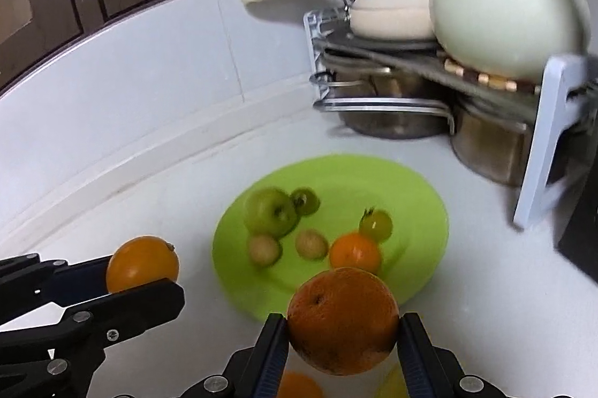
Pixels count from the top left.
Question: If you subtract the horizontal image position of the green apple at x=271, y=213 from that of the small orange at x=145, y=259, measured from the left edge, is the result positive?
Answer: no

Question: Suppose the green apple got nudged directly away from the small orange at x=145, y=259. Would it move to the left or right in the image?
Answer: right

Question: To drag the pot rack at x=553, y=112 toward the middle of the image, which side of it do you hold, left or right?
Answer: left

